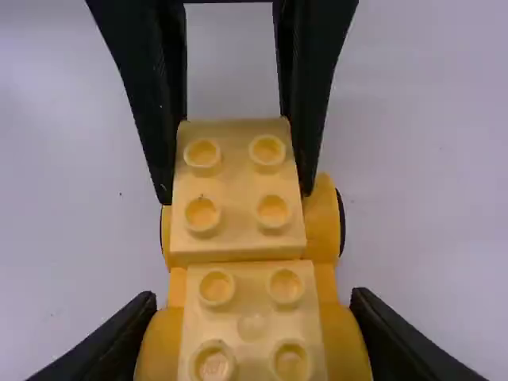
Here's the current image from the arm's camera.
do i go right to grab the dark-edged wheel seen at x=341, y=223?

yes

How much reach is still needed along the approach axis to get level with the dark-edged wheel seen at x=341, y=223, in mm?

Roughly 19 millimeters.

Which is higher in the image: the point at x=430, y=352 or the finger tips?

In the image, the finger tips appear higher than the point at x=430, y=352.

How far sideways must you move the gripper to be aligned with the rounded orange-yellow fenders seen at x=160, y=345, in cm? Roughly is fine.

Something like 2 centimeters to the left.

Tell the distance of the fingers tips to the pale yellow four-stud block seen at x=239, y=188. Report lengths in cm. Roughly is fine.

The gap is 4 centimeters.

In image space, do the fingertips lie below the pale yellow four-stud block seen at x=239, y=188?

Yes.

